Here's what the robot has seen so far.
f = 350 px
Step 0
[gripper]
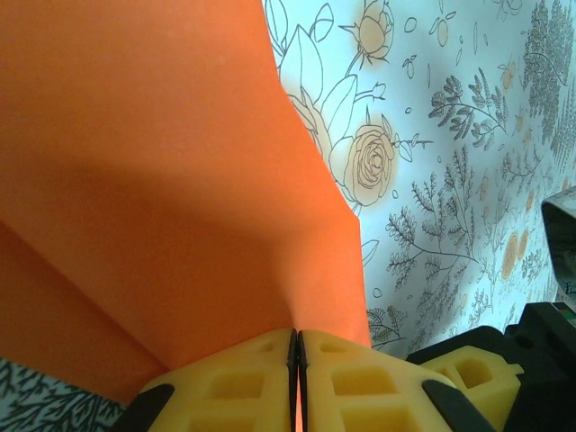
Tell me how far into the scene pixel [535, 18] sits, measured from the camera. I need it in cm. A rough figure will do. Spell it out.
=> twenty-one centimetres
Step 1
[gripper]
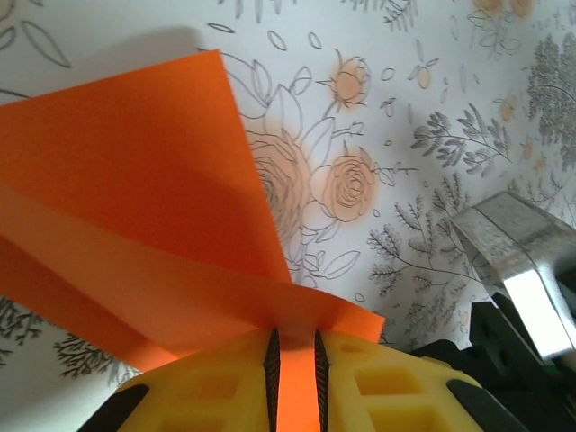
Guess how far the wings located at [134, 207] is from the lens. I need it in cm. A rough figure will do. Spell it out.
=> nine centimetres
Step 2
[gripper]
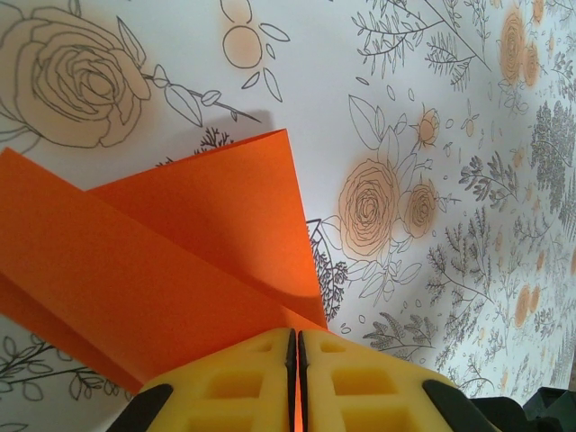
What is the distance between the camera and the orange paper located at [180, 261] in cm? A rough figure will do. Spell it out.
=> eight centimetres
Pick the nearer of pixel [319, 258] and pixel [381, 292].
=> pixel [319, 258]
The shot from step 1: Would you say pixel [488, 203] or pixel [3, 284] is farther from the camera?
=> pixel [488, 203]
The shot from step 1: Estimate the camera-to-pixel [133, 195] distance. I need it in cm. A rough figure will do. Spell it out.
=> nine centimetres
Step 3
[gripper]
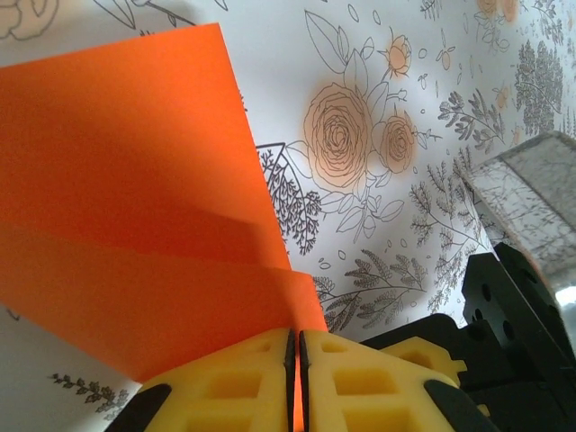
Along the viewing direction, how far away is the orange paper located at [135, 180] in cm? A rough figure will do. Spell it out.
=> eight centimetres
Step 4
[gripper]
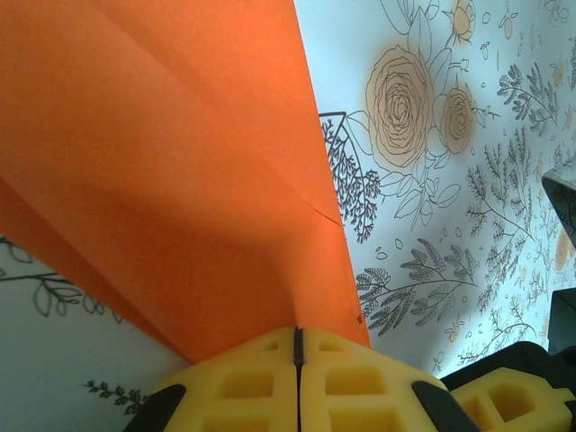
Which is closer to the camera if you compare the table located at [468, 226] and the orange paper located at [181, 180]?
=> the orange paper
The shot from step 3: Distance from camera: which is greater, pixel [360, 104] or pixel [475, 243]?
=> pixel [475, 243]
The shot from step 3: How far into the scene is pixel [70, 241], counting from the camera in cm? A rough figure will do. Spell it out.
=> seven centimetres
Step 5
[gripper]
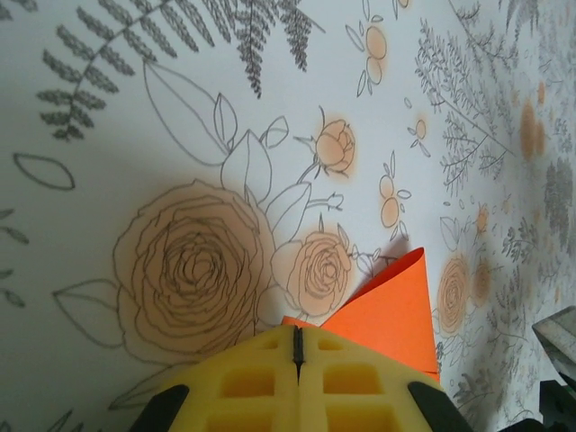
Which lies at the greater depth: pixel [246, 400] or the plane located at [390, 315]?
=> the plane located at [390, 315]
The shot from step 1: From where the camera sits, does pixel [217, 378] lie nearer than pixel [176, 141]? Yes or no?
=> yes
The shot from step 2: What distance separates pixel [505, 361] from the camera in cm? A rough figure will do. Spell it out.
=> thirty centimetres
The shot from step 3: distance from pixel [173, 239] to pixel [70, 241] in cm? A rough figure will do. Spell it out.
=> two centimetres
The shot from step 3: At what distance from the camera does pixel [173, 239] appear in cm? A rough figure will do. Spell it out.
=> nine centimetres
